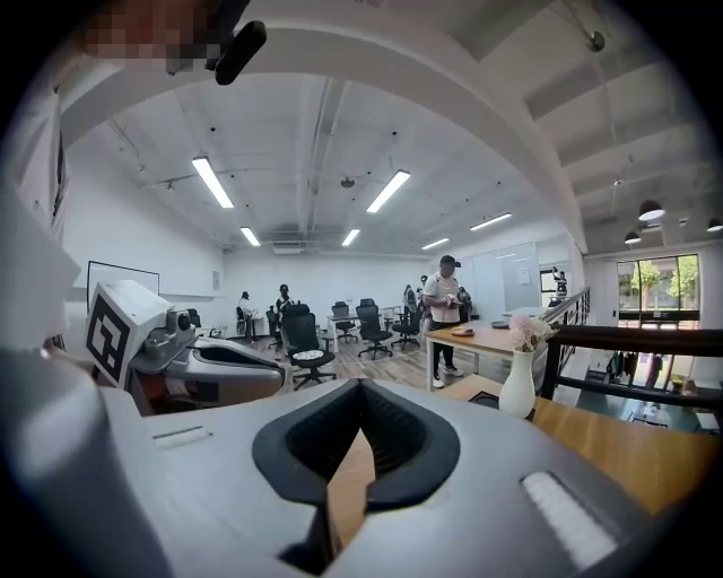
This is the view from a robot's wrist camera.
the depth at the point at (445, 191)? 12.1ft.
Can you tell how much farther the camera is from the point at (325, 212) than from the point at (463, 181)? 3.6ft.
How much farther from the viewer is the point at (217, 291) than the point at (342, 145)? 7.1ft.
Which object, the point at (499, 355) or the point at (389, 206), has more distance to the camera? The point at (389, 206).
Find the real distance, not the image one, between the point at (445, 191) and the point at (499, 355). 13.9ft.
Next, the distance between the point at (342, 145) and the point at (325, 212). 7.2ft.
